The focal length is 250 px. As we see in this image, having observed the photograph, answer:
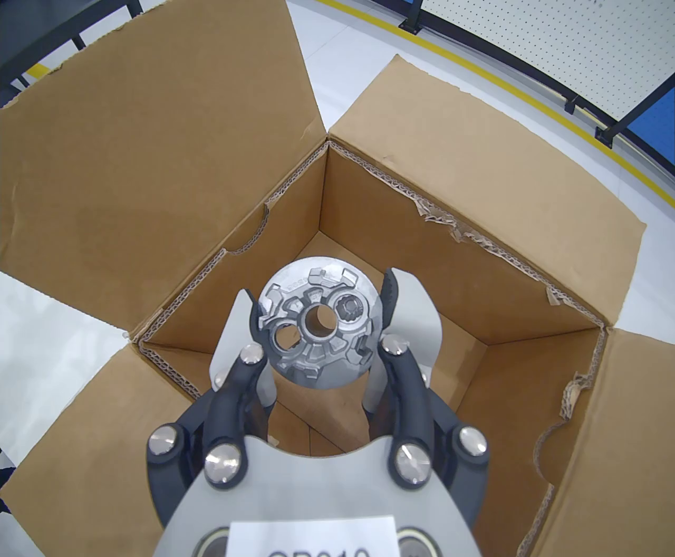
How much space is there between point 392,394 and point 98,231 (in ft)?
0.54

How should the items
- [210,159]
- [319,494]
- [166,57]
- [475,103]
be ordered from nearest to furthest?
1. [319,494]
2. [166,57]
3. [210,159]
4. [475,103]

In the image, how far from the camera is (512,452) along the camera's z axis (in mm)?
216

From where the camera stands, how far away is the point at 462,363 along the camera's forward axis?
341mm

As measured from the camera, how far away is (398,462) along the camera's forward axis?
56mm

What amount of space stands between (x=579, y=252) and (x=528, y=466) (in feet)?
0.61

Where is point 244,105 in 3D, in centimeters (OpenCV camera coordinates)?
(-5.7, -11.7, 16.6)

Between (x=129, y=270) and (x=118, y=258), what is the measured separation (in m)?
0.01

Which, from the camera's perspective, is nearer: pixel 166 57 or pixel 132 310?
pixel 166 57

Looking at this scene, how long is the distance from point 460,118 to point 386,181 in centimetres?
10.5

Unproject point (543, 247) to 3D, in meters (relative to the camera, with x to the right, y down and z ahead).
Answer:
(0.189, -0.030, 0.215)

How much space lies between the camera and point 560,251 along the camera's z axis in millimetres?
214

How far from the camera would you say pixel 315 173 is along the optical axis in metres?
0.25

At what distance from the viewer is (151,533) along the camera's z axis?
0.459 ft

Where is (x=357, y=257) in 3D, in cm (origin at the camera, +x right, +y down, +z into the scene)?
(4.0, -3.1, 36.9)

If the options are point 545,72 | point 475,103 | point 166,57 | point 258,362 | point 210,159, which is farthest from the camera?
point 545,72

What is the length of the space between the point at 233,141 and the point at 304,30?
209.4cm

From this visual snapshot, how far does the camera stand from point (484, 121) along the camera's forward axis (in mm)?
240

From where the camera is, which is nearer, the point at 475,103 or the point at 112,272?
the point at 112,272

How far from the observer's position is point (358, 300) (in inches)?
4.29

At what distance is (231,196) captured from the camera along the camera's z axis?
0.621 ft

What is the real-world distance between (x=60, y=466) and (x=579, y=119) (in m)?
2.71

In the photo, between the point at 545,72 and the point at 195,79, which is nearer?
the point at 195,79
